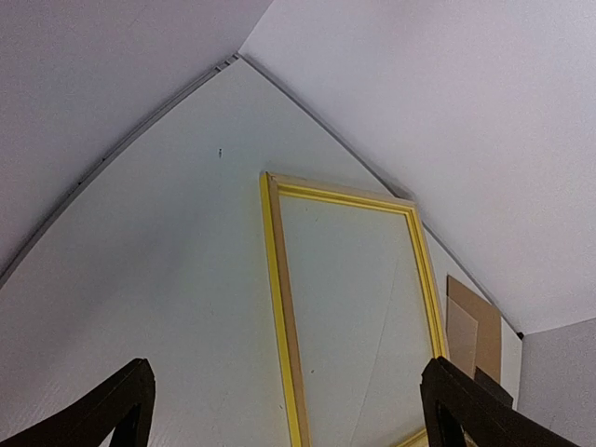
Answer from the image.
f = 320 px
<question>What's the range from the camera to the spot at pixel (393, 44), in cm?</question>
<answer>The camera is separated from the spot at pixel (393, 44) by 40.8 cm.</answer>
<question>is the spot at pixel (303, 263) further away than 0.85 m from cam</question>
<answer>No.</answer>
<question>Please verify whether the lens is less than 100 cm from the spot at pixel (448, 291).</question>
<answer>Yes.</answer>
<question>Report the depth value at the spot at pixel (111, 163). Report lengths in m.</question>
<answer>Relative to the camera, the spot at pixel (111, 163) sits at a depth of 0.321 m.</answer>
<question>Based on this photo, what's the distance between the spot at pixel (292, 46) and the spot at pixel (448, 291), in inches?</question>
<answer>distance from the spot at pixel (292, 46) to the spot at pixel (448, 291) is roughly 21.9 in</answer>
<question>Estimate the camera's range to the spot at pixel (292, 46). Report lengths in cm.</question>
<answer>The estimated depth of the spot at pixel (292, 46) from the camera is 47.3 cm.</answer>
